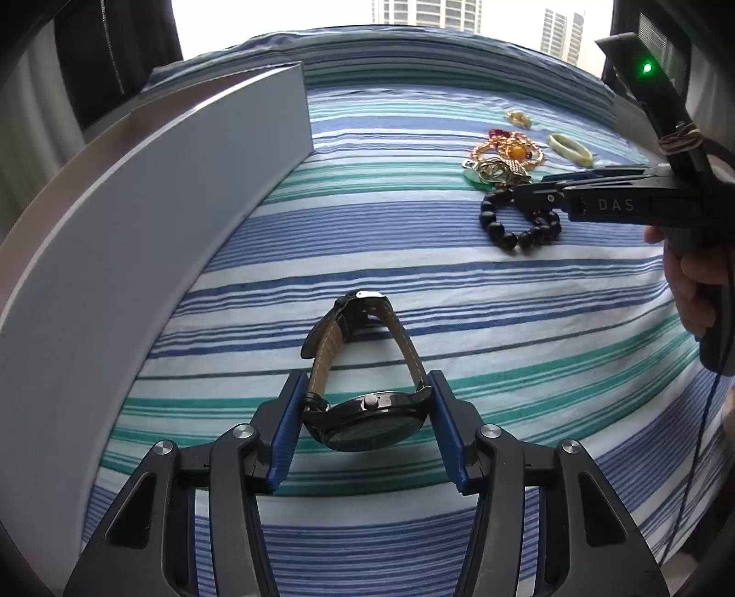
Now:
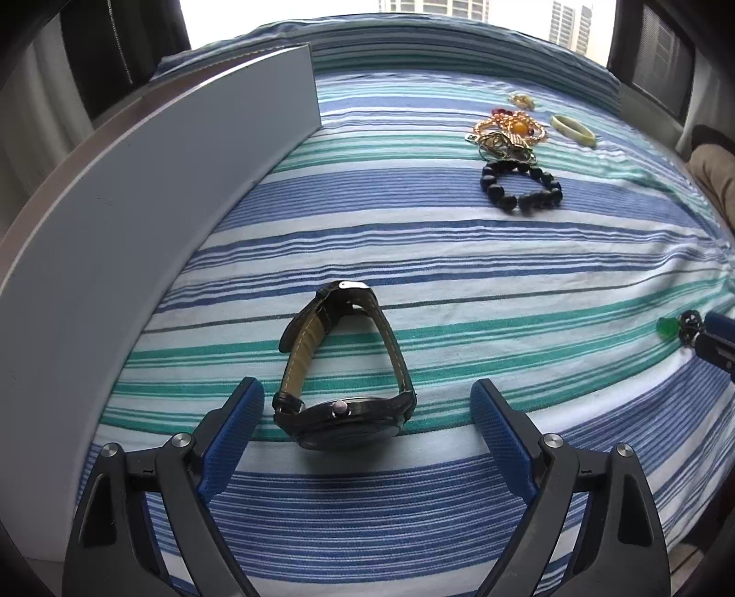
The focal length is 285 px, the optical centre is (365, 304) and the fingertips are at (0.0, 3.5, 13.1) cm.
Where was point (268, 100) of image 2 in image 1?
[257, 127]
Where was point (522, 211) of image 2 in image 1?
[522, 249]
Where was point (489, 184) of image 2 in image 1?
[489, 221]
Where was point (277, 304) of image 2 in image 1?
[273, 358]
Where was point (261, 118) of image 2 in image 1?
[250, 146]
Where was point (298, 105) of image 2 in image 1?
[290, 129]
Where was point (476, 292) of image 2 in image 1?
[474, 345]
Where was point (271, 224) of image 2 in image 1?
[263, 267]
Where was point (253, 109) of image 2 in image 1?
[241, 137]
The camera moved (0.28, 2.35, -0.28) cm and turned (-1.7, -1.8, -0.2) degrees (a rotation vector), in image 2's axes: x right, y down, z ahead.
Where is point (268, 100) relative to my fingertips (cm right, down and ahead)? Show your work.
Same point in image 1: (257, 127)
Lens distortion: too large to triangulate
Depth by eye ≈ 17.2 cm
Right of the camera ≈ -7.7 cm
Down from the camera ≈ -16.0 cm
From the fingertips = (right, down, depth) - fingertips = (-7.7, -16.0, 17.2) - (0.0, 3.5, 13.1) = (-7.7, -19.5, 4.1) cm
Between the fingers? no
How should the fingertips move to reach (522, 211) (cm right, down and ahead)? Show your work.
Same point in image 1: (522, 249)
Lens distortion: too large to triangulate
Depth by eye ≈ 17.5 cm
Right of the camera ≈ 11.4 cm
Down from the camera ≈ -6.7 cm
From the fingertips = (right, down, depth) - fingertips = (11.4, -6.7, 17.5) - (0.0, 3.5, 13.1) = (11.4, -10.2, 4.4) cm
Between the fingers? no
